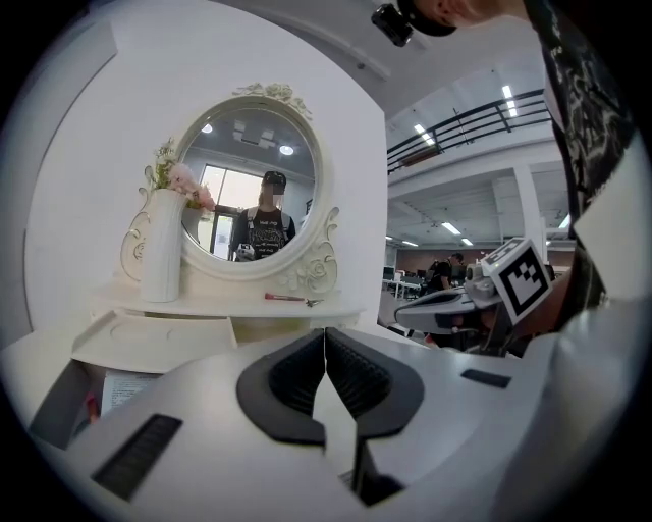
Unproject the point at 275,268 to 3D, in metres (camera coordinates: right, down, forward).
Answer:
(-0.141, 0.034, 0.429)

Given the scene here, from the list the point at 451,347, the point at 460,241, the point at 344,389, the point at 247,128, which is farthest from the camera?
the point at 460,241

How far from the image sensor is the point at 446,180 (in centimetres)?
192.6

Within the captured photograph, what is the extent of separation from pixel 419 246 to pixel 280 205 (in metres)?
5.889

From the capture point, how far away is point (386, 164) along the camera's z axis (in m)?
0.761

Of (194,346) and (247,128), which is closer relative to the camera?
(194,346)

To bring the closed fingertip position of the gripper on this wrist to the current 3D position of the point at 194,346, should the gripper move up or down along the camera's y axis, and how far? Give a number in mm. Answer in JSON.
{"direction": "down", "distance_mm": 75}

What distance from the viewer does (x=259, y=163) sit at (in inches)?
17.32

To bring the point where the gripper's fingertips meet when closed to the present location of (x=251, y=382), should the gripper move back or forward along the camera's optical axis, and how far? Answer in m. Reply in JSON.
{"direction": "back", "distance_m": 0.061}

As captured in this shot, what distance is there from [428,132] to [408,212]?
1912 millimetres

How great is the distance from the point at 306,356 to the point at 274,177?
52.5cm

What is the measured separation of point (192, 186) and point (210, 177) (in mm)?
135

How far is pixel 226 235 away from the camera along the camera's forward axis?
404 millimetres

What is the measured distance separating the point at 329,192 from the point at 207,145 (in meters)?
0.438

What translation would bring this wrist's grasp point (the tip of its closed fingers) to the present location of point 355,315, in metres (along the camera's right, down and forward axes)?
(0.084, 0.124, 0.332)

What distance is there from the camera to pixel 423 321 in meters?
0.159

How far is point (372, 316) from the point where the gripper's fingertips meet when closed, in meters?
0.673

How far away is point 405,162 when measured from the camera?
2.803m

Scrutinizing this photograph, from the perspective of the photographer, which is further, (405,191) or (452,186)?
(405,191)

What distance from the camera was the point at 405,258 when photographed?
17.031ft

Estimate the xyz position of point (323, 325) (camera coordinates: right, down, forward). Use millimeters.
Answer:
(-3, 183, 386)

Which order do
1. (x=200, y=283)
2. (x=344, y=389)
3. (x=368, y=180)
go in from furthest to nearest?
1. (x=368, y=180)
2. (x=200, y=283)
3. (x=344, y=389)

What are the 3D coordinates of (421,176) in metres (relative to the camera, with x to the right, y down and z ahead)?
(1.730, -1.430, 2.301)

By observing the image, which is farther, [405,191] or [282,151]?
[405,191]

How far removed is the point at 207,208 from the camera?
0.380 metres

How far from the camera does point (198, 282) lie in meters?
0.336

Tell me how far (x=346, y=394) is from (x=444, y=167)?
3087mm
